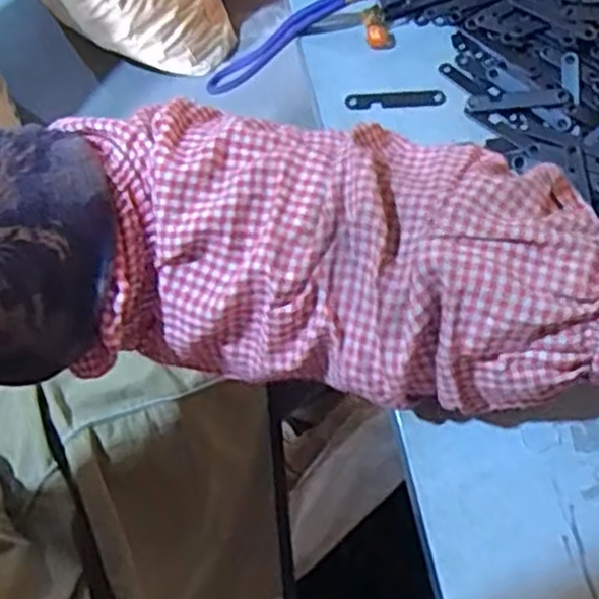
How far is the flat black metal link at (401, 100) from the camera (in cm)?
41.1
